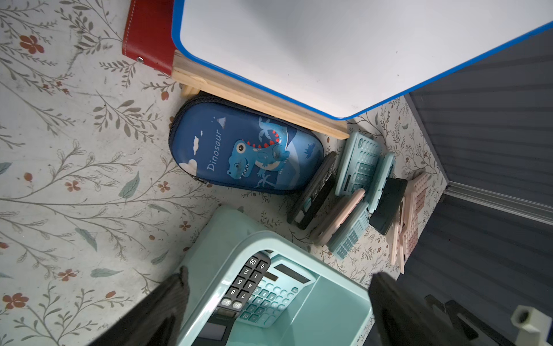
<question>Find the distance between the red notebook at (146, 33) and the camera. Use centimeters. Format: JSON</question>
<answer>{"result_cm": 20}</answer>
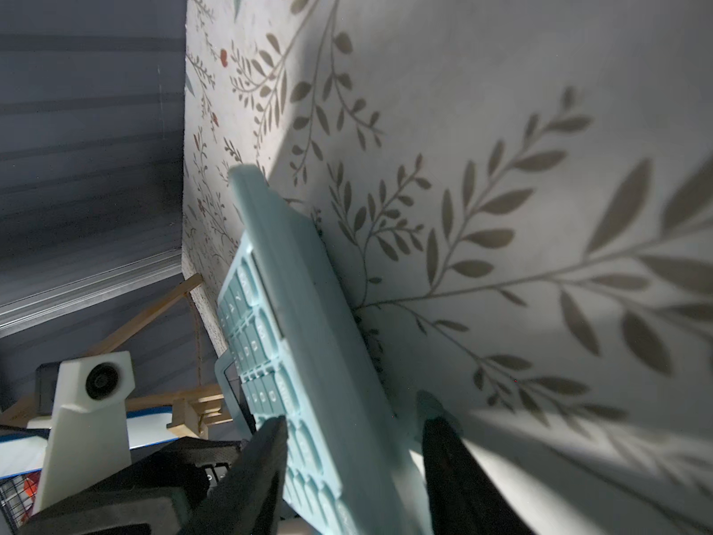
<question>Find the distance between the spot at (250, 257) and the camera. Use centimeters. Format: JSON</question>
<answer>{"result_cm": 10}</answer>
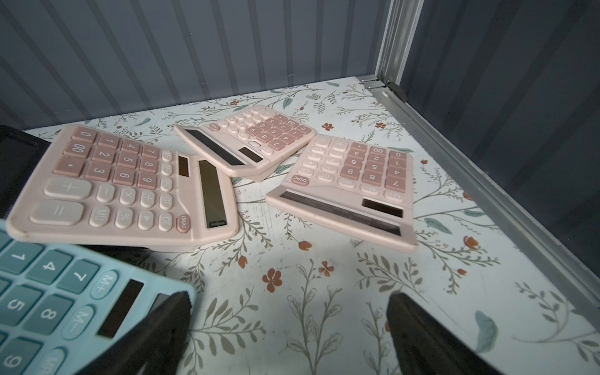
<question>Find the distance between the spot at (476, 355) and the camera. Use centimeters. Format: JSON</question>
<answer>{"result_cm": 6}</answer>
